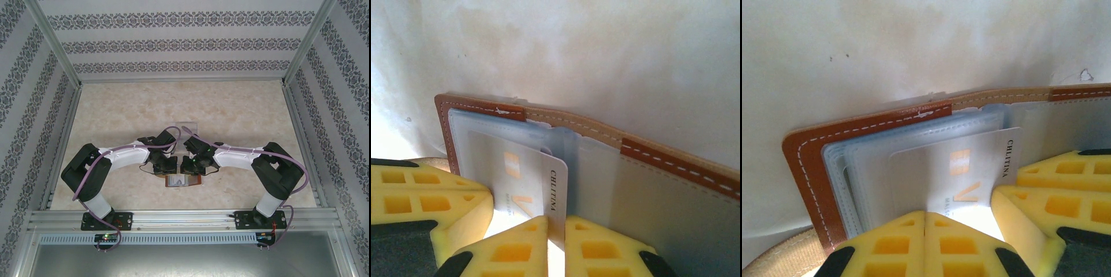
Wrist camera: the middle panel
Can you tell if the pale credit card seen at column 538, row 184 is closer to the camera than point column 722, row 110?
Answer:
no
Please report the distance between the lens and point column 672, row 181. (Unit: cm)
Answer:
about 6.5 centimeters
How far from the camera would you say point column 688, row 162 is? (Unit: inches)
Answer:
about 2.4 inches
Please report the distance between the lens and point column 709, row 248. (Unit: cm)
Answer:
about 6.4 centimeters
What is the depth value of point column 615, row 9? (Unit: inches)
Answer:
about 2.5 inches
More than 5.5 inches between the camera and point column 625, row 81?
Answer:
no
